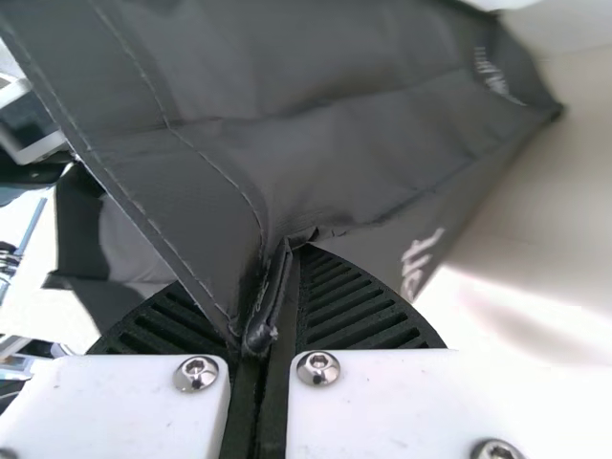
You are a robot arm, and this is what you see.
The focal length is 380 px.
- Please estimate how far pixel [589, 227] lies from pixel [581, 390]. Measure in inches. A rough figure will do. Tell me briefly.
- Close to 5 in.
- So how far away from us is pixel [589, 227] in this picture (inches)? A rough figure will do. Tell me briefly.
- The depth is 12 in.
- Range to pixel [524, 159] (inches)? A rough figure will do. Tell me briefly.
- The camera is 15 in from pixel [524, 159].
- Camera-to-pixel [581, 390] range (inches)? A rough figure will do. Tell me briefly.
- I'd say 11 in.
- How much distance separates the camera from pixel [484, 260] (inches)? A rough figure will do. Tell me briefly.
- Roughly 15 in from the viewpoint.
- Give me the range from the camera to pixel [527, 251]. Measure in inches. A rough figure will do. Tell me briefly.
- I'd estimate 13 in.
- distance pixel [523, 187] and pixel [484, 260]
Measure in inches. A rough figure will do. Tell me briefly.
- It comes to 3 in.
